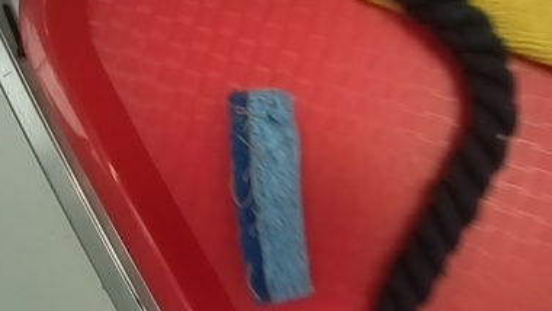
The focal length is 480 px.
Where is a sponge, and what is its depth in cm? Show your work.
Location: (265, 132)
Opposite edges: (258, 91), (278, 301)
Size in the image = √((278 − 258)² + (301 − 91)²) = 211 px
Real size ≈ 6.4 cm
Depth = focal length × real size / size in the image = 480 × 6.4 / 211 = 14.6 cm
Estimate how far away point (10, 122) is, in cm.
18.9
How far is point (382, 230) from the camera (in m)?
0.171
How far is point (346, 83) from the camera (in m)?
0.169
